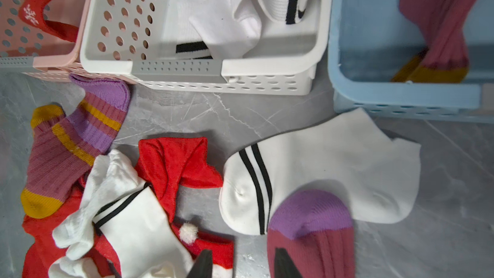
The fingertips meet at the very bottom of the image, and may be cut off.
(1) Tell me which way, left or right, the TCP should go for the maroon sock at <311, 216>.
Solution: right
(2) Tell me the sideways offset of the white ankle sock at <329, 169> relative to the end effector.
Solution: 82 mm right
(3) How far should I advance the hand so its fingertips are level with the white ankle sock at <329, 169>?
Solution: around 93 mm
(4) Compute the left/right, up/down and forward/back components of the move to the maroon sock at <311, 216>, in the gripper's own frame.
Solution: 61 mm right, 38 mm down and 64 mm forward
